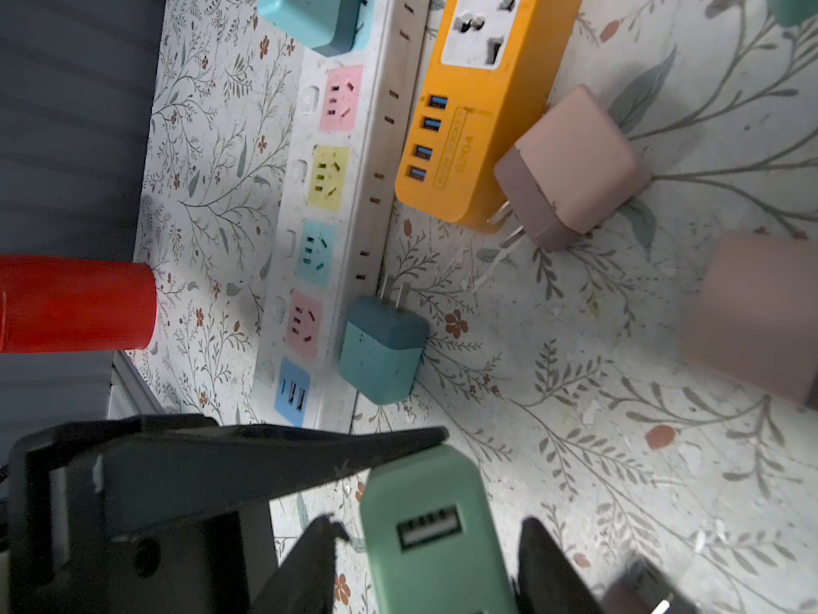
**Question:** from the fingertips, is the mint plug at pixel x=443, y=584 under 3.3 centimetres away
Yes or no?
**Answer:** yes

